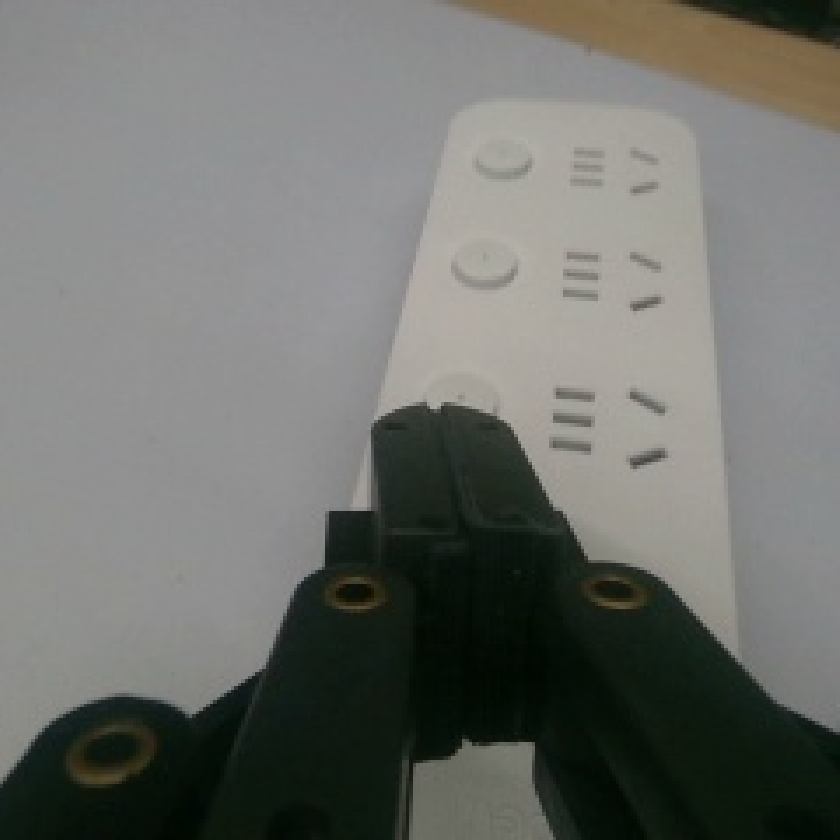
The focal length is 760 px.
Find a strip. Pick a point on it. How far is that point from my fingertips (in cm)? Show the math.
Where the fingertips would meet: pixel (412, 464), depth ≈ 11.2 cm
Strip: pixel (565, 351), depth ≈ 16.5 cm
Ahead = object depth - fingertip depth = 16.5 - 11.2 = 5.3 cm
Right of the fingertips ≈ 3.7 cm
Down from the fingertips ≈ -2.1 cm
Total distance = √(ahead² + right² + down²) = √(5.3² + 3.7² + (-2.1)²) = 6.8 cm
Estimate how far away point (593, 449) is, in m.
0.15
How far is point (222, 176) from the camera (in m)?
0.27
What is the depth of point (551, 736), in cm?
7.3
